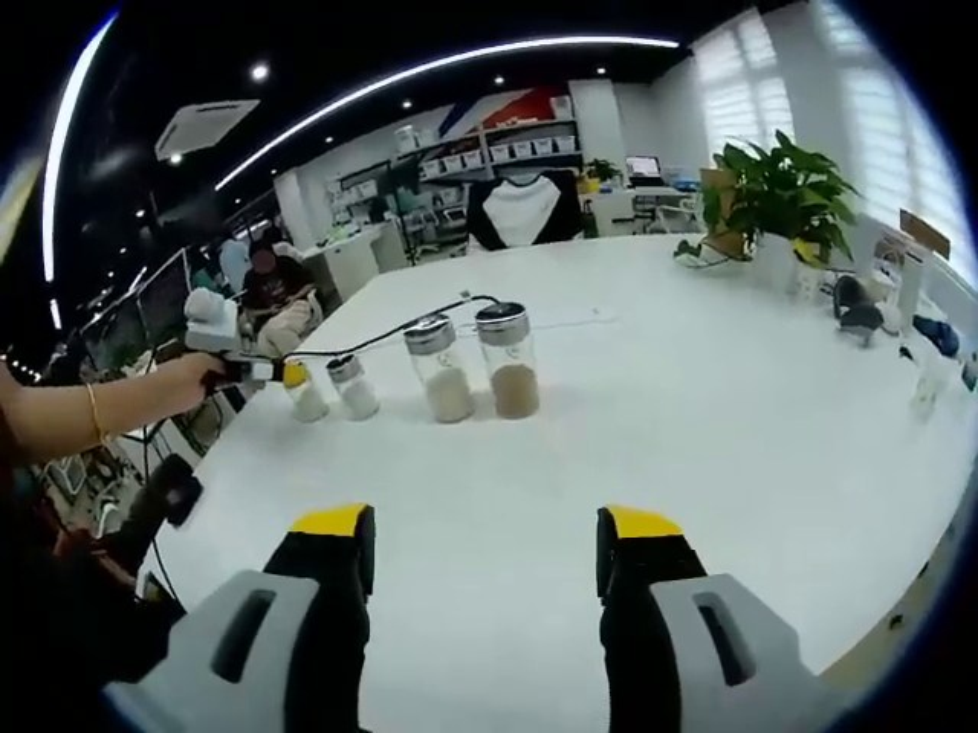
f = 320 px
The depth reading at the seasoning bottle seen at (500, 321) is 0.3 metres.
